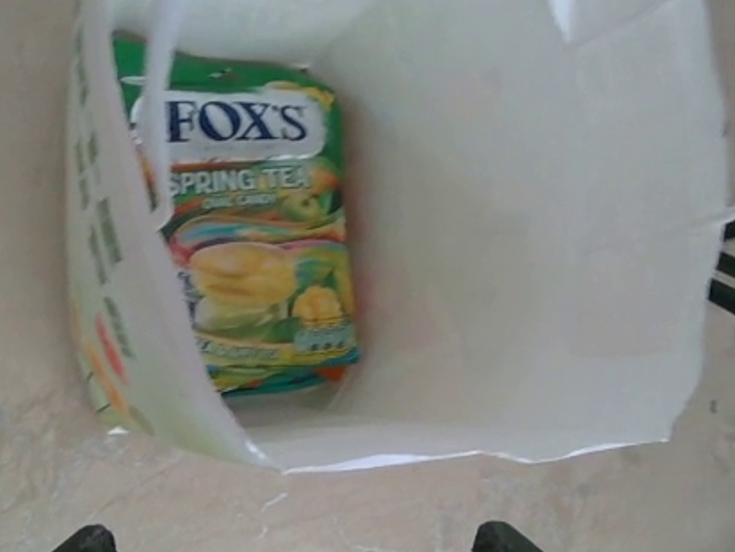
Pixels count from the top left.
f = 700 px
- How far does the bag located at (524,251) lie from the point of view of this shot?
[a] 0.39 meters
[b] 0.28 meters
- [b]
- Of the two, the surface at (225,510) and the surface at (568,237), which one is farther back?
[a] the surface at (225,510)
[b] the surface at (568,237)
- [a]
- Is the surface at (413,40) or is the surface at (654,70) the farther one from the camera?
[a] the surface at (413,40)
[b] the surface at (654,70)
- [a]
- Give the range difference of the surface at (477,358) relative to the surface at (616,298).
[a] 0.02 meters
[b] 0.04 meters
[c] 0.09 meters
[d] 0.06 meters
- [d]
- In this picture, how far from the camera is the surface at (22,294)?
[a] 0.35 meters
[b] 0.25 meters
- [a]
